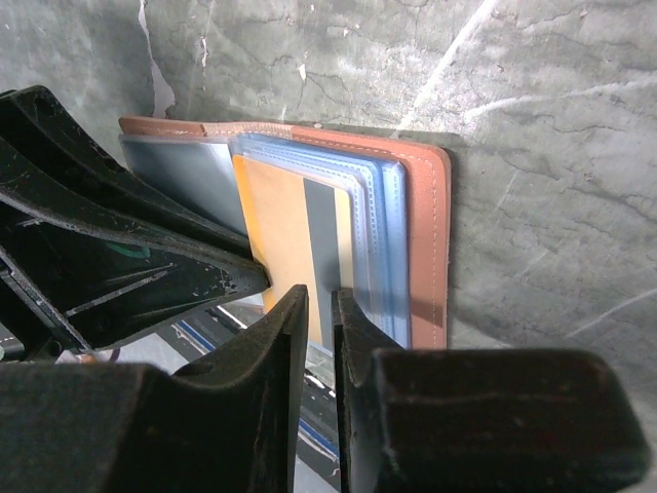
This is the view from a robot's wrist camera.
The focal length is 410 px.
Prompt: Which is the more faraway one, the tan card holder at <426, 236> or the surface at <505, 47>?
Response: The tan card holder at <426, 236>.

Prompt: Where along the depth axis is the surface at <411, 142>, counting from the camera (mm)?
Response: Approximately 116 mm.

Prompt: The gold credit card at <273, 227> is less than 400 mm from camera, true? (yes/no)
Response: Yes.

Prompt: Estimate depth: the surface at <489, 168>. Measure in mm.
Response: Approximately 107 mm.

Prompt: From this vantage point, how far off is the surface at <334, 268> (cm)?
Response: Approximately 14.9 cm.

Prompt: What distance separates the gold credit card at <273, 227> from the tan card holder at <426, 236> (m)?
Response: Approximately 0.063 m.

